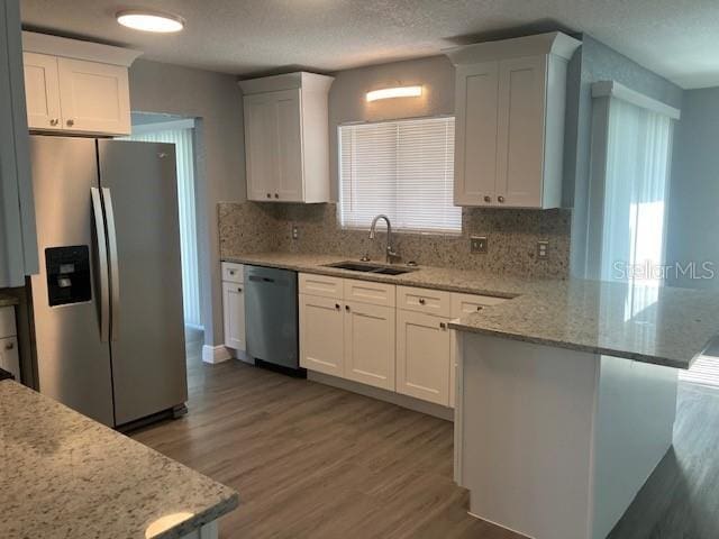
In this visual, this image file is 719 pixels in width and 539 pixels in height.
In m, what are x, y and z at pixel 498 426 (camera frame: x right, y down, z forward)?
(0.62, 0.70, 2.56)

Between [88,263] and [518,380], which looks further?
[88,263]

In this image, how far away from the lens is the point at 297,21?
3252 millimetres

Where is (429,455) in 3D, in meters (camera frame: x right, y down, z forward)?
(0.40, 1.07, 3.31)

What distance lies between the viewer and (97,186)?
3.29 metres

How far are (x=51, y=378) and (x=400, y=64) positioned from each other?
3.18 meters

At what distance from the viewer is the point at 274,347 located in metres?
4.68

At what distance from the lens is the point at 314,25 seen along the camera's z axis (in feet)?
10.9

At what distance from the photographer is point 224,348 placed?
5098 millimetres

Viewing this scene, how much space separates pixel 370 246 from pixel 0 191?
12.7 ft

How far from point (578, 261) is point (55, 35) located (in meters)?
3.57

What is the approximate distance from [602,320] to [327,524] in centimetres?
156

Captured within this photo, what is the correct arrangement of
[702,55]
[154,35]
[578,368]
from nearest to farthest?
[578,368], [154,35], [702,55]

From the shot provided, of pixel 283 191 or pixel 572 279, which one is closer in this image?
pixel 572 279

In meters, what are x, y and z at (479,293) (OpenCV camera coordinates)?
(0.72, 0.15, 3.46)

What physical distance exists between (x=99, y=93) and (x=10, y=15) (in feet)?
9.94

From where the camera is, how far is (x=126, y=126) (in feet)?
12.7

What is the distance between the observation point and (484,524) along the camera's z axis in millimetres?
2625

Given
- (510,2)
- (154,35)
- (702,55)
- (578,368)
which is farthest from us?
(702,55)

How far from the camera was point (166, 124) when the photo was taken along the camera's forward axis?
5.80m

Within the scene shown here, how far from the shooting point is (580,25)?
3307 millimetres

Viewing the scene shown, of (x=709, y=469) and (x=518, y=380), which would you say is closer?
(x=518, y=380)

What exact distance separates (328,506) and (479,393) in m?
0.93
